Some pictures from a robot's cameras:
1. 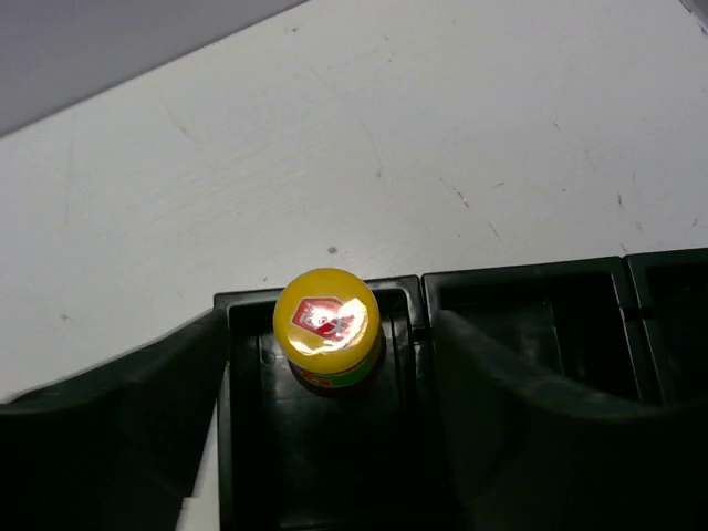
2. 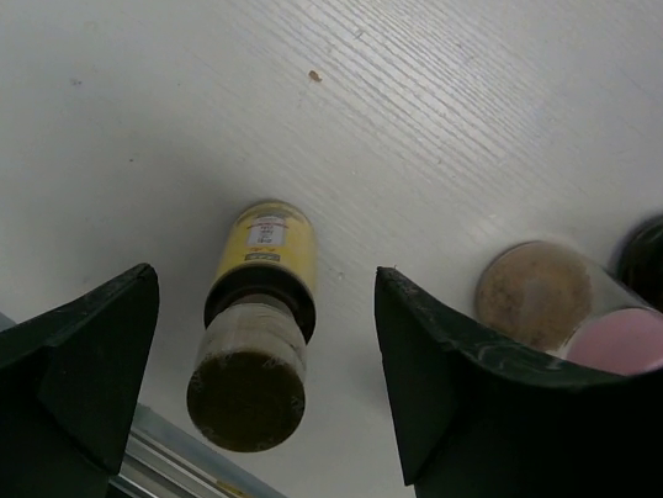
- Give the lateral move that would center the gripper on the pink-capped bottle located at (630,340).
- 5.1 inches right
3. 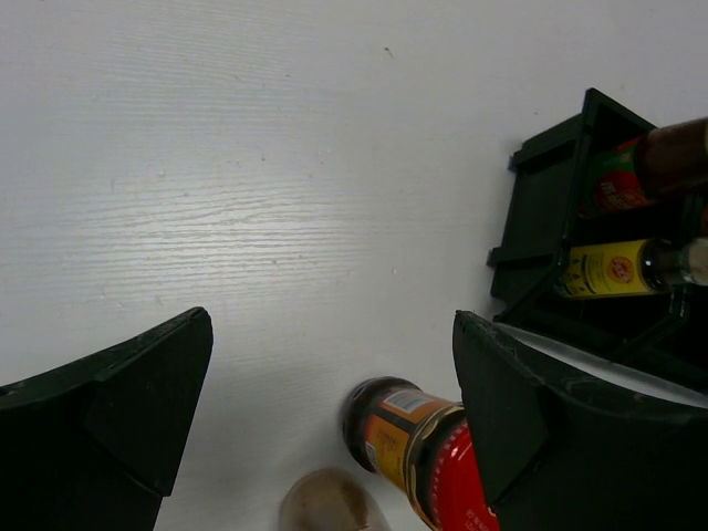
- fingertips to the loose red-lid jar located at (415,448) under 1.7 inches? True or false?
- false
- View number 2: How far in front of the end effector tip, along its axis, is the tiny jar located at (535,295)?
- 1.3 inches
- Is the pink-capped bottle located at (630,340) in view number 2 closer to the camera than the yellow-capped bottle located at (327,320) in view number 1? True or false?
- false
